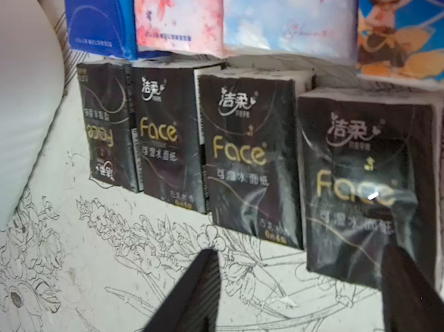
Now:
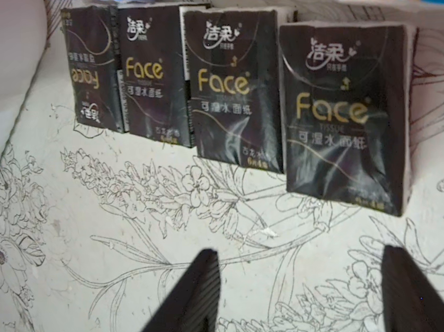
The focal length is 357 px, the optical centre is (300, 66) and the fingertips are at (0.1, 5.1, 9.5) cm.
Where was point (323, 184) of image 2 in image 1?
[347, 267]
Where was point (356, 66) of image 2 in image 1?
[381, 147]
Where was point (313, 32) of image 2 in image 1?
[333, 106]
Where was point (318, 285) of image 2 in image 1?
out of view
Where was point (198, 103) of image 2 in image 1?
[213, 170]
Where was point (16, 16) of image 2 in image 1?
[34, 67]
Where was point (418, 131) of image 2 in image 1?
out of view
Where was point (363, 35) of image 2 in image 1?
[387, 113]
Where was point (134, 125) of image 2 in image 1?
[149, 186]
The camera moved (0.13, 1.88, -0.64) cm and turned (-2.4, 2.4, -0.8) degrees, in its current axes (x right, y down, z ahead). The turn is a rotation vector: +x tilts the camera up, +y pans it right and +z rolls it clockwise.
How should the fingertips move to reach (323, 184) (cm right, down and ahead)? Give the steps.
In image 1: (347, 267)
Lens distortion: small
With the camera's turn undone = (347, 267) rotated by (2.4, -2.4, 0.8) degrees = (328, 247)
Parallax in y = 247 - 184 = 63 px
Pixels from centre = 247 - 66 = 181 px
Depth = (focal length * move down - pixels from centre * move ahead) / parallax = (357 * 1.88 - 181 * (-0.64)) / 63 = (671.16 - (-115.84)) / 63 = 787 / 63 = 12.5 cm
Right of the camera ≈ 0.8 cm
Down from the camera ≈ 3.8 cm
Offset = (right, down, depth) - fingertips = (0.8, 3.8, 12.5) - (0.1, 5.1, 9.5) = (0.7, -1.3, 3.0) cm
Between the fingers? no
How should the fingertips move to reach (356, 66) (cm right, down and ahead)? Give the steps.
In image 1: (381, 147)
Lens distortion: small, but non-square pixels can throw off triangulation
Depth ≈ 12.0 cm
Right of the camera = (x - centre x) * depth / focal length = (356 - 300) * 12.0 / 357 = 1.9 cm
Down from the camera = (y - centre y) * depth / focal length = (66 - 66) * 12.0 / 357 = 0.0 cm
Offset = (right, down, depth) - fingertips = (1.9, 0.0, 12.0) - (0.1, 5.1, 9.5) = (1.8, -5.1, 2.5) cm
Between the fingers? no
